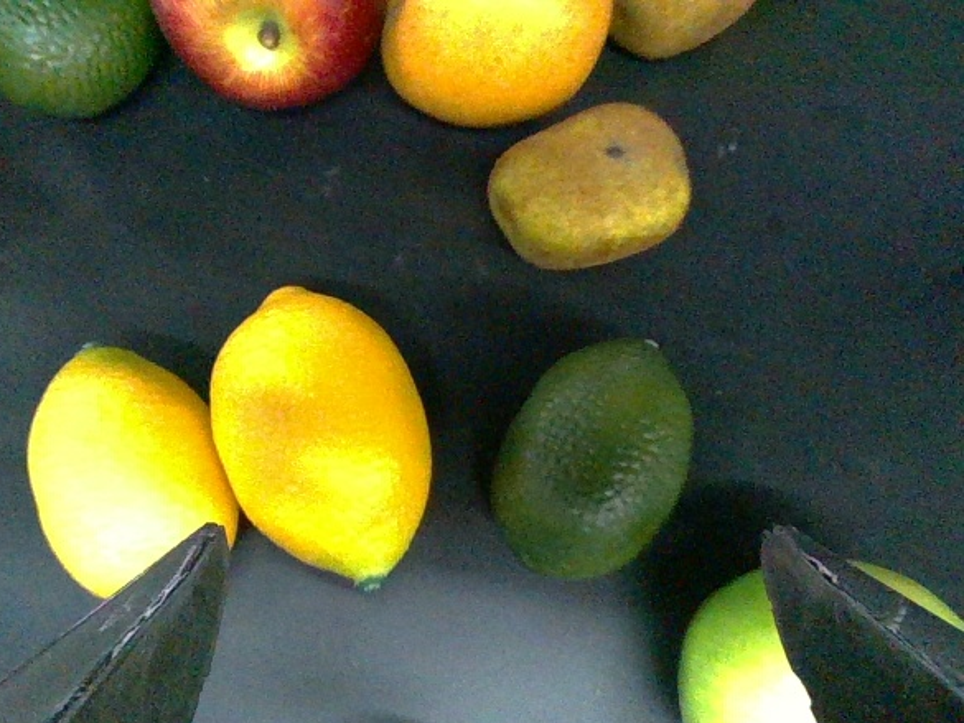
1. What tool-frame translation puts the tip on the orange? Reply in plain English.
0.5in right, 2.5in up and 7.2in forward in the gripper frame.
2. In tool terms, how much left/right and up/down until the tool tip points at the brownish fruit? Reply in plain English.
Move the gripper 1.7in right and 0.9in up.
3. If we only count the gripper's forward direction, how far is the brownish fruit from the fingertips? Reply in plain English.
Approx. 6.0in.
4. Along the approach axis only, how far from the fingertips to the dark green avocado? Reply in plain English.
Looks like 3.2in.
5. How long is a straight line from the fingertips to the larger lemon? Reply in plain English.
I'd put it at 3.9in.
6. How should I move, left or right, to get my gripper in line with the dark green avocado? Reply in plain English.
I'm going with right.
